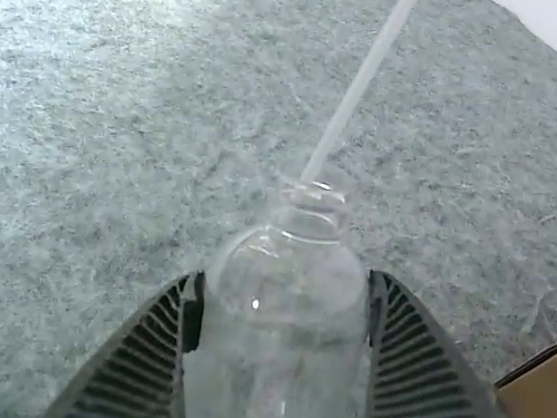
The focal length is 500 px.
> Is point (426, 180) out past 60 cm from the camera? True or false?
False
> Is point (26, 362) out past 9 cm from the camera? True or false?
True
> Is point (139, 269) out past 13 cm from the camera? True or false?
True
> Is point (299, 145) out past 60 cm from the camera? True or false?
False
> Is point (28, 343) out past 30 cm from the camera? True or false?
False
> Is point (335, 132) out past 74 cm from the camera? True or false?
False
